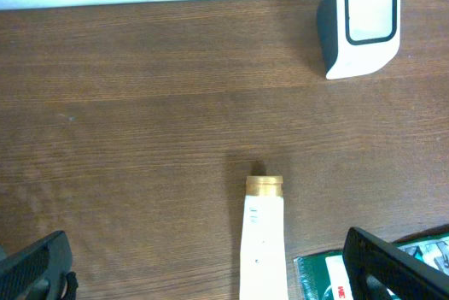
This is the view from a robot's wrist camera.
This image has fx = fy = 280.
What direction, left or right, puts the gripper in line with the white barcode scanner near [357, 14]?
right
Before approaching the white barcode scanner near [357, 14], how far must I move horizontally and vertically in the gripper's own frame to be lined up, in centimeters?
right by 19.2 cm, then up by 6.9 cm
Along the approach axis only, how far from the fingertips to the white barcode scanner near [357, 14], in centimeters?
32.6 cm
